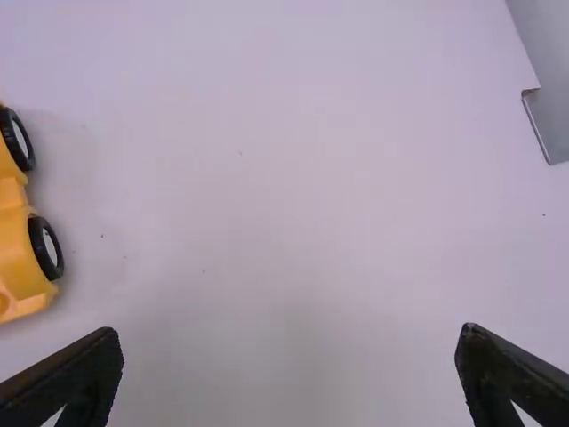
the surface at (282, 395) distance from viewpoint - 16.9 centimeters
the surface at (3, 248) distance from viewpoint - 12.0 centimeters
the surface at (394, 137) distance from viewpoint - 22.8 centimeters
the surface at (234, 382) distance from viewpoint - 16.4 centimeters
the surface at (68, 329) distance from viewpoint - 14.7 centimeters
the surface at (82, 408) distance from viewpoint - 8.2 centimeters
